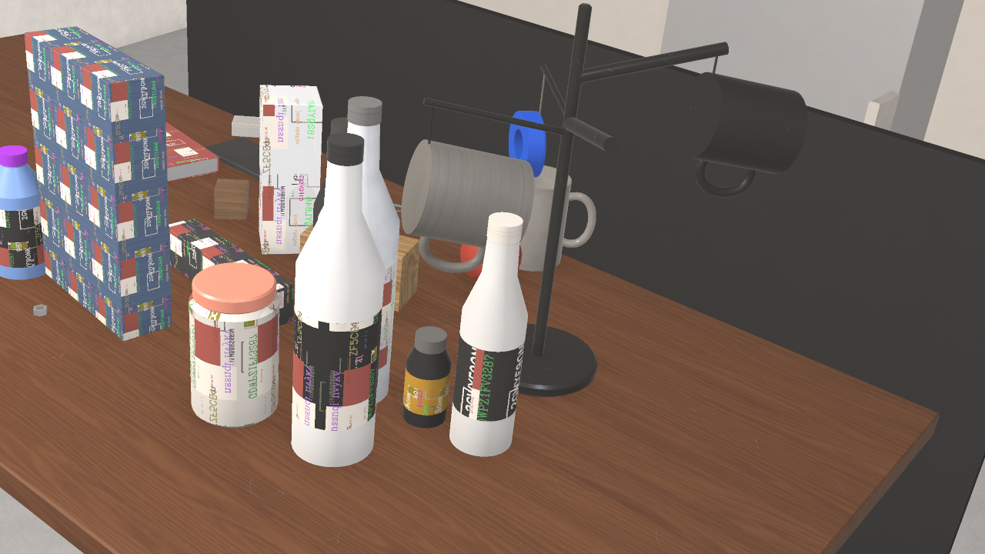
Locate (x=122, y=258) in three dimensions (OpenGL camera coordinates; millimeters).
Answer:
(-369, 19, -1147)

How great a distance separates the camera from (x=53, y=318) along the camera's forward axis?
47.88 inches

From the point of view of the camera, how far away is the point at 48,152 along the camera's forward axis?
47.35 inches

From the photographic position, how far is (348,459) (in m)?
1.04

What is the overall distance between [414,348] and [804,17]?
3113 mm

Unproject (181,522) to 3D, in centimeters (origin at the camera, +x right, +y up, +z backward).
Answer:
(-25.7, -20.4, -95.4)

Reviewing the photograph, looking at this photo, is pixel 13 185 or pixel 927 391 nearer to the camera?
pixel 13 185

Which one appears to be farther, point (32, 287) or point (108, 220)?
point (32, 287)

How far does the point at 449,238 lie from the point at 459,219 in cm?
3.1

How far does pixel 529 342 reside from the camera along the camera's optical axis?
4.075ft

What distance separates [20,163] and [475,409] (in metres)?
0.58

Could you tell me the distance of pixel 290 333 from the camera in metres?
1.24

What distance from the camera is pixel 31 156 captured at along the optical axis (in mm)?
1580

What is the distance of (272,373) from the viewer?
3.516ft

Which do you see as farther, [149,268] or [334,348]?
[149,268]

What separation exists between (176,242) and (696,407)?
0.61 meters

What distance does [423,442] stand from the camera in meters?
1.09
